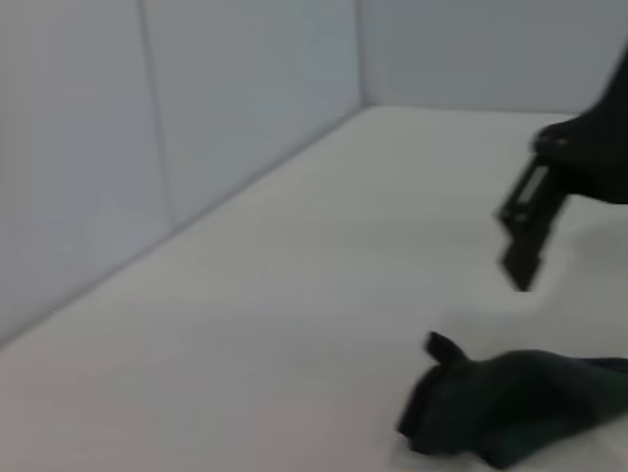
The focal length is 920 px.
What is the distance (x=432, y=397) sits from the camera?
0.47m

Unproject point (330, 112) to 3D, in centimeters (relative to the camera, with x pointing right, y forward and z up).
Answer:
(1.8, 101.1, 13.6)

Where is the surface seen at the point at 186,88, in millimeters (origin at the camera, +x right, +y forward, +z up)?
(-107, 771, 124)

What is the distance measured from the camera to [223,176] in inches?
32.96

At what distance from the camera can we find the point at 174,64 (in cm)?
75.2

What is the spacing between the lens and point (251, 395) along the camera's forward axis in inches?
21.56

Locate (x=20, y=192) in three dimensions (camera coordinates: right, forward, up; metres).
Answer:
(-0.197, 0.627, 0.029)

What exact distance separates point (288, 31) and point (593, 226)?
14.13 inches

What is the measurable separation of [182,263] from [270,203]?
0.13 m

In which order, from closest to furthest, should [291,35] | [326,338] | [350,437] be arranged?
[350,437] < [326,338] < [291,35]

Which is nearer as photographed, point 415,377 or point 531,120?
point 415,377

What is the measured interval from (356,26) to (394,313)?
50.5 centimetres

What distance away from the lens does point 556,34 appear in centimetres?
95.5

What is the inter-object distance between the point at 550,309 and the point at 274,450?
222mm

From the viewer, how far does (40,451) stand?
20.29 inches

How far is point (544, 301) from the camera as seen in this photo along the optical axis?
624 mm

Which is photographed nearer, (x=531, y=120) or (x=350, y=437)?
(x=350, y=437)

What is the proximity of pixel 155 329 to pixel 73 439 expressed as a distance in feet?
0.40

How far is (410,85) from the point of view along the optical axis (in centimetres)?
105.0

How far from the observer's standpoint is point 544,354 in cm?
49.1

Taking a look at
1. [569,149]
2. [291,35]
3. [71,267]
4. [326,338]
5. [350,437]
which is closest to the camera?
[569,149]

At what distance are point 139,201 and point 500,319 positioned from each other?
30.4 centimetres

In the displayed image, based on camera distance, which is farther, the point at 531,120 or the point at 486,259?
the point at 531,120
